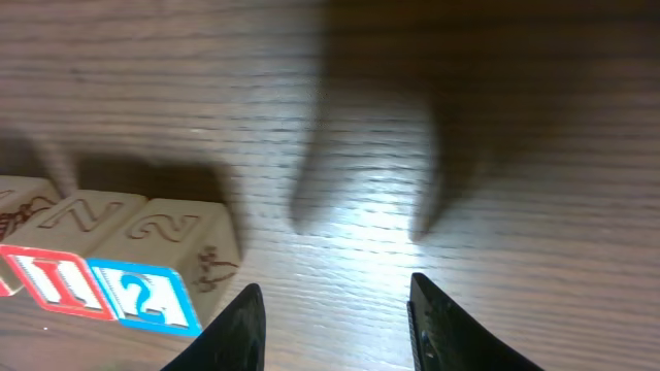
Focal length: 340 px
From the camera's point of view, which is nearer: the spot at x=276, y=345 or the spot at x=320, y=203?
Answer:
spot at x=320, y=203
What's the camera's distance to the spot at x=636, y=177? In mm, please. Just the number.
Answer:
80
For the spot at x=199, y=296 and the spot at x=35, y=326, which is farther from the camera?
Answer:
spot at x=35, y=326
distance camera the spot at x=646, y=107
In mm, please. Just the number.
Answer:
72
Quick one: depth of the spot at x=240, y=139? In mm, please. Just the number.
Answer:
96
What distance is there between the spot at x=199, y=296 and the spot at x=35, y=326? In mm, please. Just the number.
Answer:
161
